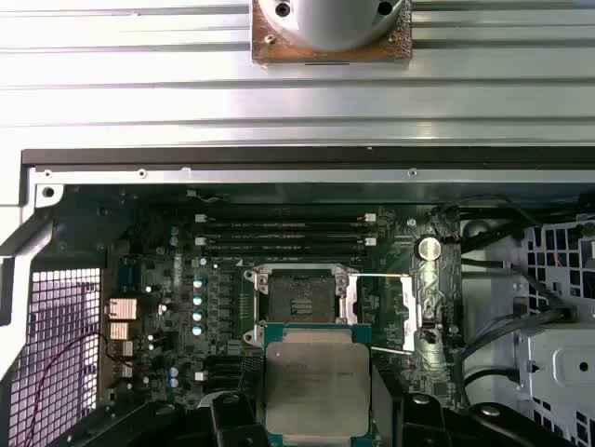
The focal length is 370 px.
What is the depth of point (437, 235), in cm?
32.9
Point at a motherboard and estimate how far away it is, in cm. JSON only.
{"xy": [205, 270], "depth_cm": 33.1}
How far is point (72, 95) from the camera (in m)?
0.368
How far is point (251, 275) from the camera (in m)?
0.331
